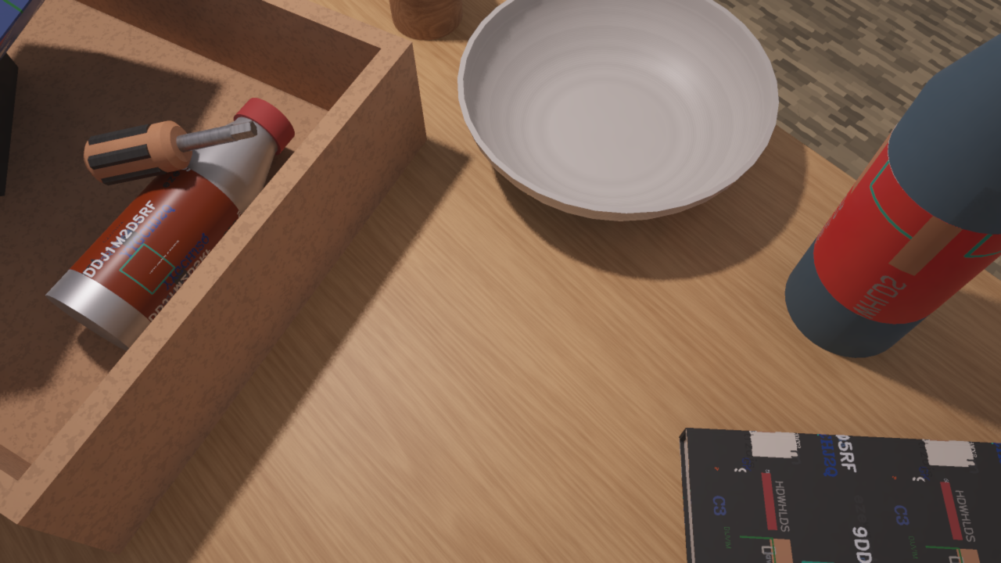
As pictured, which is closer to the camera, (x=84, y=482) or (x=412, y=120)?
(x=84, y=482)

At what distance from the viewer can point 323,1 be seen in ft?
1.572

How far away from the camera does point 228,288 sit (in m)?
0.305

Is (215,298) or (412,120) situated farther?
(412,120)

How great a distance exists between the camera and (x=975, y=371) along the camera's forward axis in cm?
35.3

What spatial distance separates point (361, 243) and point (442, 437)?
117 millimetres

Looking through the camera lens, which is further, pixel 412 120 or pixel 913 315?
pixel 412 120

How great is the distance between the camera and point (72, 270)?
332 millimetres

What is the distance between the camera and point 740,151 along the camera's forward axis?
15.19 inches

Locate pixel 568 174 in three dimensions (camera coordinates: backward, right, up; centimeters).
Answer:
(-40.5, 3.8, 6.0)

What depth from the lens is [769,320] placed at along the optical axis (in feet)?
1.203

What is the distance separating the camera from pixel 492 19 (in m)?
0.409

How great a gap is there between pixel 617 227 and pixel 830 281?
0.113m

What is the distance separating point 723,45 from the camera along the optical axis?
0.416 m

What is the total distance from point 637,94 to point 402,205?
0.157 m

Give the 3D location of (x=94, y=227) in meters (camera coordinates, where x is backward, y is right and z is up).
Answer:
(-0.393, -0.221, 0.030)

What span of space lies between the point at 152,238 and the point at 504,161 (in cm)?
17.8

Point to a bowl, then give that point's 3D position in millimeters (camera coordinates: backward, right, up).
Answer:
(618,102), at (-430, 70, 106)
